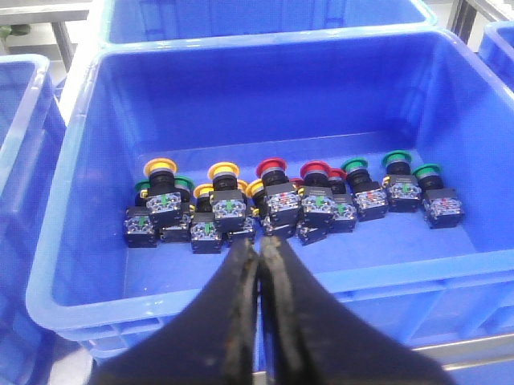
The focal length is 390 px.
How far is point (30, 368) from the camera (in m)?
0.338
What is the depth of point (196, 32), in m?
0.768
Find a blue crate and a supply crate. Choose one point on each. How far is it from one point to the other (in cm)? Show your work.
Blue crate: at (30, 122), depth ≈ 37.4 cm
Supply crate: at (132, 20), depth ≈ 63.4 cm
Difference in the image plane ≈ 19.8 cm
Depth difference = 63.4 − 37.4 = 26.0 cm
Distance = √(difference in the image plane² + depth difference²) = √(19.8² + 26.0²) = 32.7 cm
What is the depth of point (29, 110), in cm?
37.9
